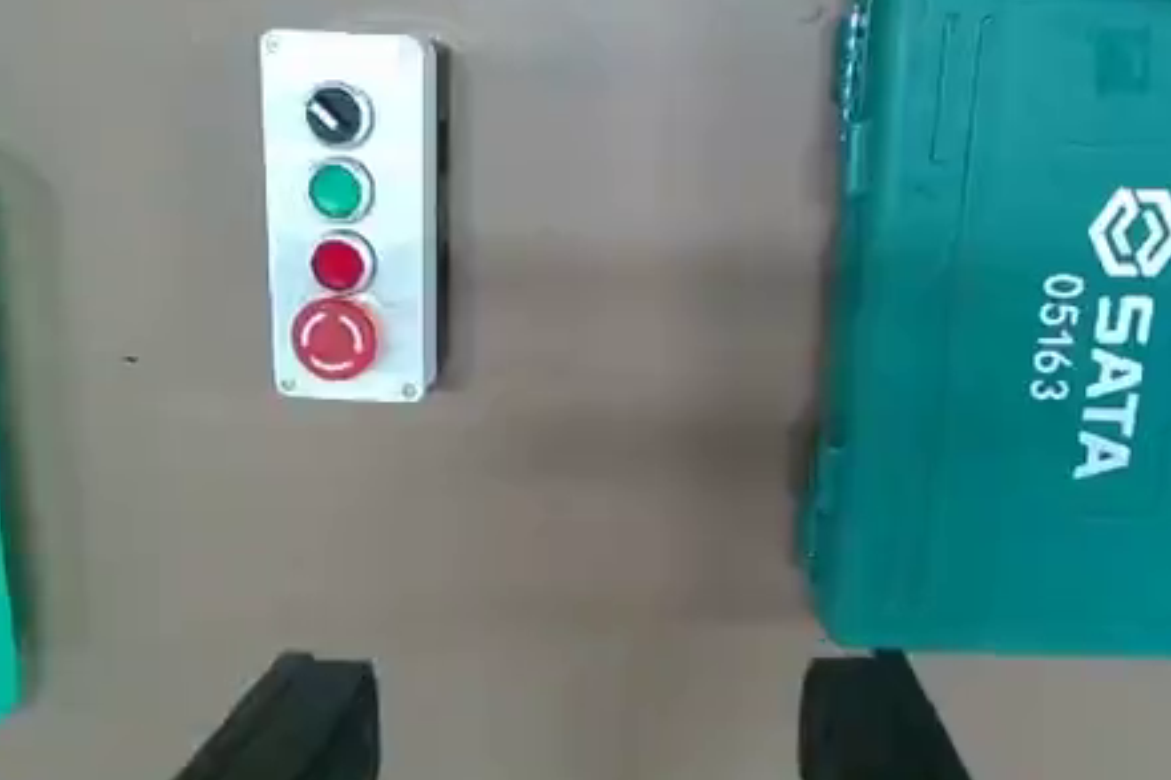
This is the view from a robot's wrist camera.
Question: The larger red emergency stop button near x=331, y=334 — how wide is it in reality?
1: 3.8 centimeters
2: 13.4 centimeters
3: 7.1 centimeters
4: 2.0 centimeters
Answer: 1

